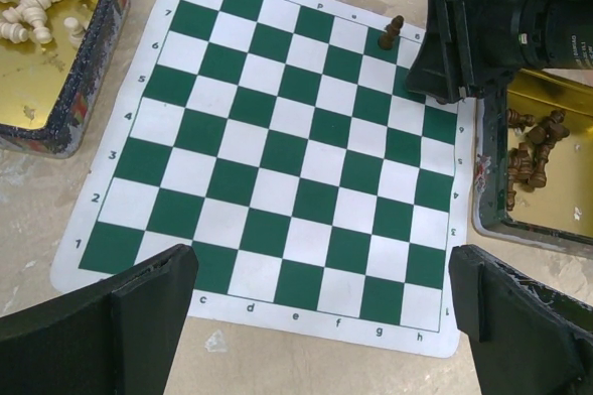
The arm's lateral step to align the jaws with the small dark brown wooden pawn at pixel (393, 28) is 50 mm to the right.
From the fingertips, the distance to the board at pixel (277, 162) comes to 250 mm.
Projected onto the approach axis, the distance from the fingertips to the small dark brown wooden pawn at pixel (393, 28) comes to 319 mm.
